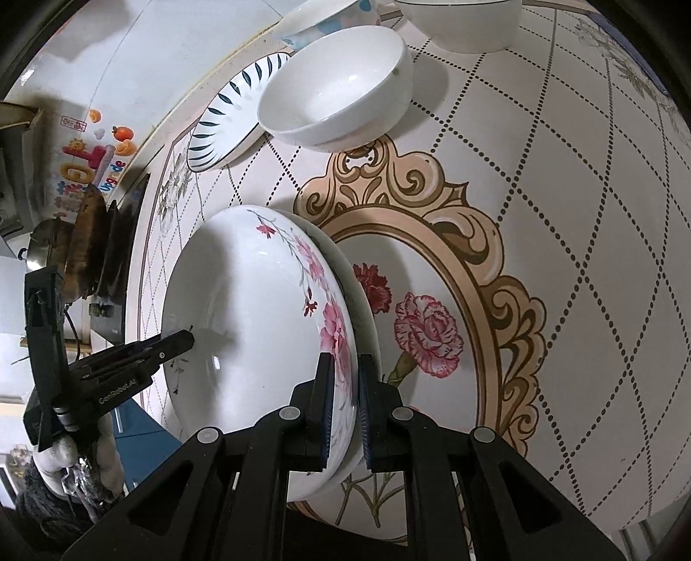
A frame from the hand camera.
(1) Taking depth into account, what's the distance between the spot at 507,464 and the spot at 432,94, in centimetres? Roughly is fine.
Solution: 21 cm
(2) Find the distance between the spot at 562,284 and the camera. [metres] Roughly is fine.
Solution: 0.10 m
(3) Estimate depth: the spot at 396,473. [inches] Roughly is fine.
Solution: 5 in
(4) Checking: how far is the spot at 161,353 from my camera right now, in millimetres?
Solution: 168 mm
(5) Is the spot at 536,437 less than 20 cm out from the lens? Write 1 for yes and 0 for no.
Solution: 1
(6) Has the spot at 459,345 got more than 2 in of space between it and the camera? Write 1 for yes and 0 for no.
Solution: 1
